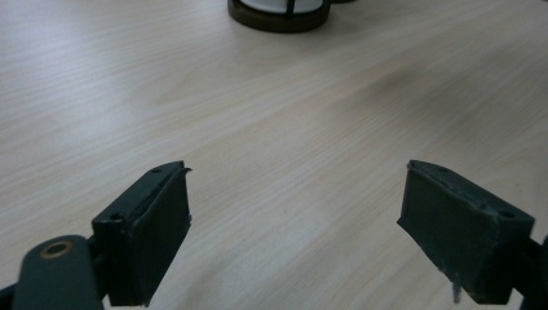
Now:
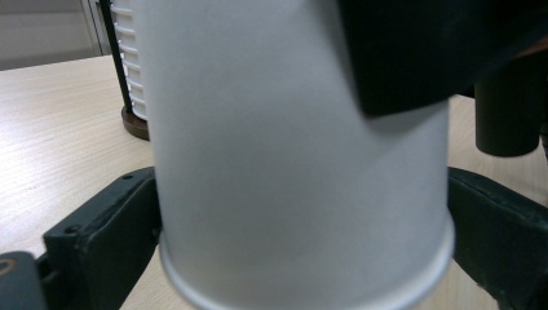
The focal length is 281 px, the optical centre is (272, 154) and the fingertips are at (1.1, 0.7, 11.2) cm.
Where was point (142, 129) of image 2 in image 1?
[253, 17]
